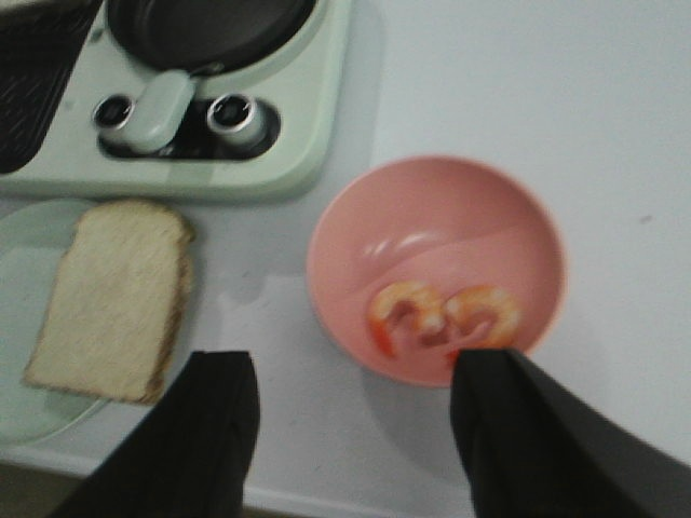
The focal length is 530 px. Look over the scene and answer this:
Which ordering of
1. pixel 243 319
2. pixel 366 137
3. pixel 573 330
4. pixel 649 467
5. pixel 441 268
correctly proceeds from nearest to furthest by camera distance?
pixel 649 467, pixel 573 330, pixel 441 268, pixel 243 319, pixel 366 137

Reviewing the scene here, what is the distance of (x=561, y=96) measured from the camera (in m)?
0.368

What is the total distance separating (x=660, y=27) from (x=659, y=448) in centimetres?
28.1

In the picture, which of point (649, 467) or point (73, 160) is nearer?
point (649, 467)

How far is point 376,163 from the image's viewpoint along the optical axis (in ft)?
1.253

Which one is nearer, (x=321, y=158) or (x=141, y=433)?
(x=141, y=433)

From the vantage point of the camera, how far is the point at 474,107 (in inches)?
15.02

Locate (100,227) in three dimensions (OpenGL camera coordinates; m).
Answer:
(-0.169, 0.014, -0.375)

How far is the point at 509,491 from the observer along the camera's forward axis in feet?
0.255

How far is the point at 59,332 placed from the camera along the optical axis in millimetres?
356

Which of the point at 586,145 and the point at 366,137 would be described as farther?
the point at 366,137

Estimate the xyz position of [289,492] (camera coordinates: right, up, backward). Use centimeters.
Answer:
(-3.0, -14.2, -30.8)

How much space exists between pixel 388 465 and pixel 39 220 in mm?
320

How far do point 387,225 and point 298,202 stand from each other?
0.083 m

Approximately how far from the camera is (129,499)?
0.072m

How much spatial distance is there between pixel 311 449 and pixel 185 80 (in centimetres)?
23.6

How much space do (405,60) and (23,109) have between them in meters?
0.295

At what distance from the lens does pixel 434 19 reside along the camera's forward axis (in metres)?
0.424

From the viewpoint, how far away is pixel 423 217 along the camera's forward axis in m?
0.332

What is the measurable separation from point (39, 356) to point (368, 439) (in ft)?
0.734

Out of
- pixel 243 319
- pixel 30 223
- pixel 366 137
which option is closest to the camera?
pixel 243 319

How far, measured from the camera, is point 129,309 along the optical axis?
34.5 centimetres

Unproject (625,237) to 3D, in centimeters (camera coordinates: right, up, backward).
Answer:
(16.9, 0.5, -31.9)
